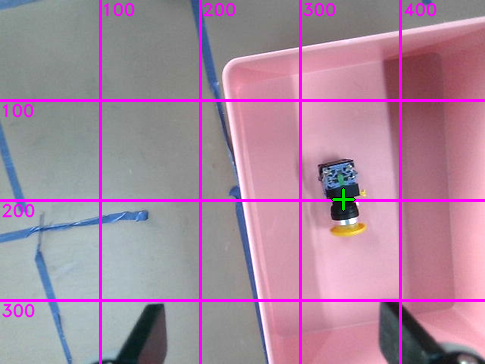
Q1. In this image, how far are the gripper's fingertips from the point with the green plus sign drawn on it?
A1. roughly 22.6cm

